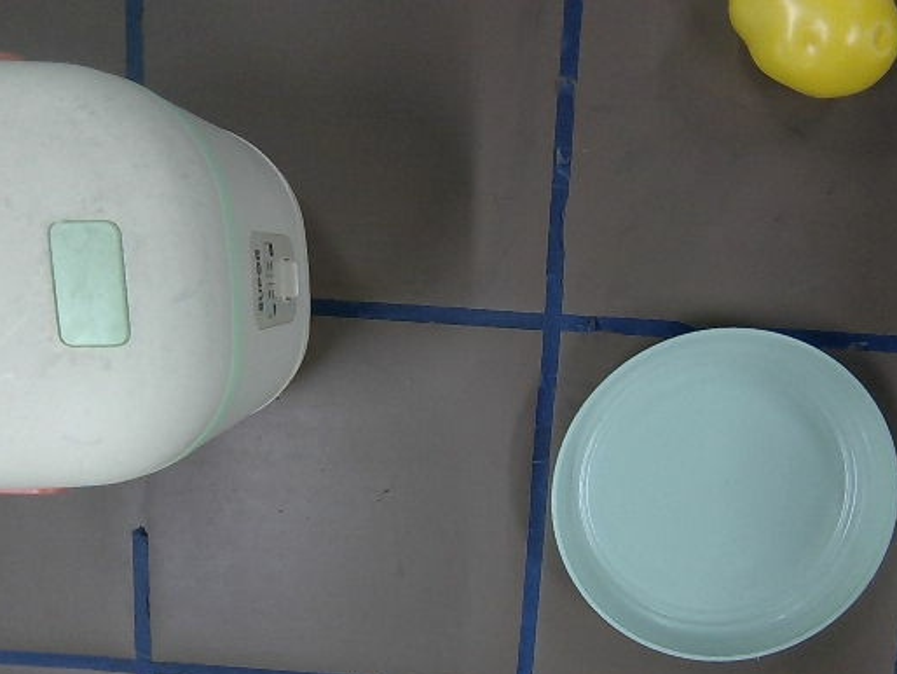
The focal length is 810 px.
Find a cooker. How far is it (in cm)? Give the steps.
Position in the image: (112, 278)
Edges: (132, 82), (132, 477)
Apparent size = 477 - 82 = 395 px
True size ~ 15.0 cm
Depth = focal length * true size / apparent size = 810 * 15.0 / 395 = 30.8 cm
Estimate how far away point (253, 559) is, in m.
0.507
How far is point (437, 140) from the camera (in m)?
0.457
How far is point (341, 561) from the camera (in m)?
0.506
